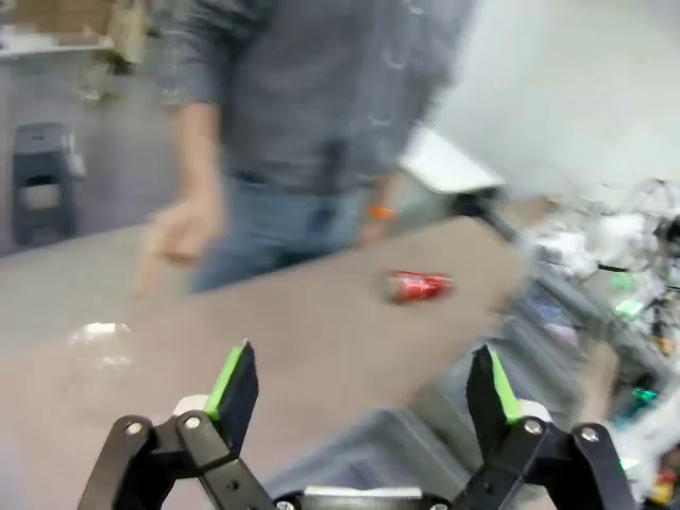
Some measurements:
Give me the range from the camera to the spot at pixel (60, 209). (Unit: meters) 1.35 metres.
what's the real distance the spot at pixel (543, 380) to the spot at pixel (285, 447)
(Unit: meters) 0.48 metres.
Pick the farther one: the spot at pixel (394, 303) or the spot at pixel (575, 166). The spot at pixel (575, 166).
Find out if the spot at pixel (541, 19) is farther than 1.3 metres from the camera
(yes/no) Yes.
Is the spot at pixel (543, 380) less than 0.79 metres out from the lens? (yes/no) Yes.
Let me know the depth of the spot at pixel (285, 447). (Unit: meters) 0.40 metres.
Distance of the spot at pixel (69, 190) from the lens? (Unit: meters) 1.33 metres.
